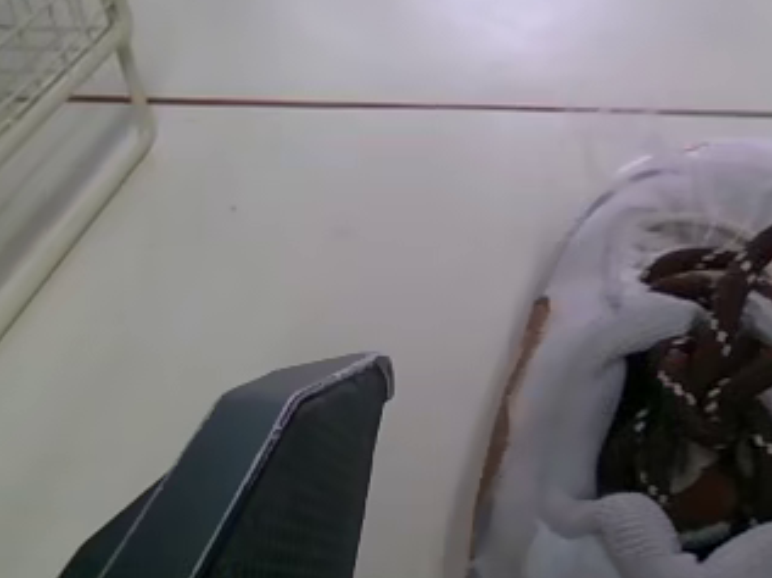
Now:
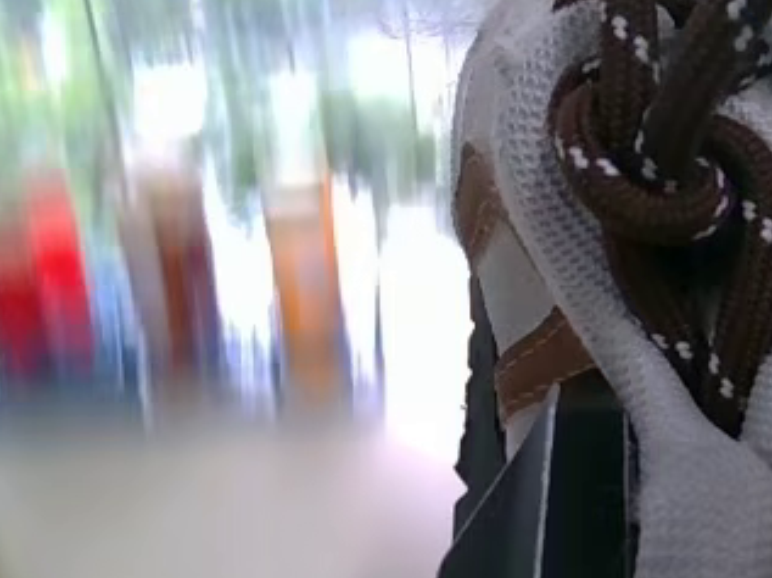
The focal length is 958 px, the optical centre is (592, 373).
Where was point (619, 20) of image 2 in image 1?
moved
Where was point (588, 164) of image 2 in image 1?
moved
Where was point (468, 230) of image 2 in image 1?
on the gripper
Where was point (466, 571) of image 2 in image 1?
on the gripper
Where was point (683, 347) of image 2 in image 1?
moved
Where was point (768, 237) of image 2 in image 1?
moved
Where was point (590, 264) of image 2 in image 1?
moved
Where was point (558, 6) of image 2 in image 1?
on the gripper
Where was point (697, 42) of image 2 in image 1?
on the gripper
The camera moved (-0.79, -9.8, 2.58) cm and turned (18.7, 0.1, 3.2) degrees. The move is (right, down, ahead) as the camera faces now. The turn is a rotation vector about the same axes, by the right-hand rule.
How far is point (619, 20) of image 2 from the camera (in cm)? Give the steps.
In image 1: it moved, so can't triangulate
Depth by eye ≈ 6.9 cm
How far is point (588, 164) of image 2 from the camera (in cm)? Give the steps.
In image 1: it moved, so can't triangulate
Depth by eye ≈ 6.8 cm
